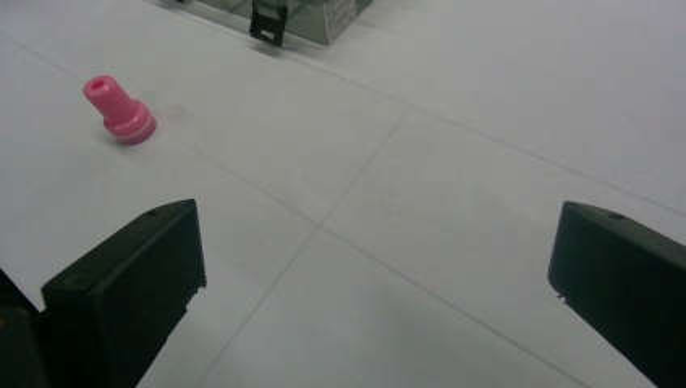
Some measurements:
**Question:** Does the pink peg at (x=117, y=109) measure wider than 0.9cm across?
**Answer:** yep

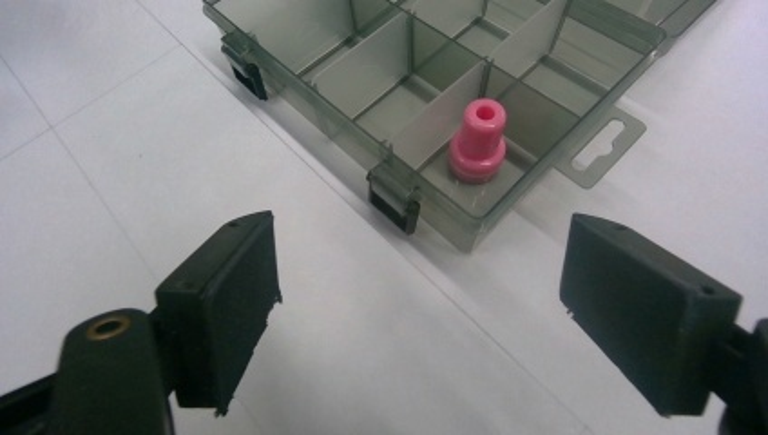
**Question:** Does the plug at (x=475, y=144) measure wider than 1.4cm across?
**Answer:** yep

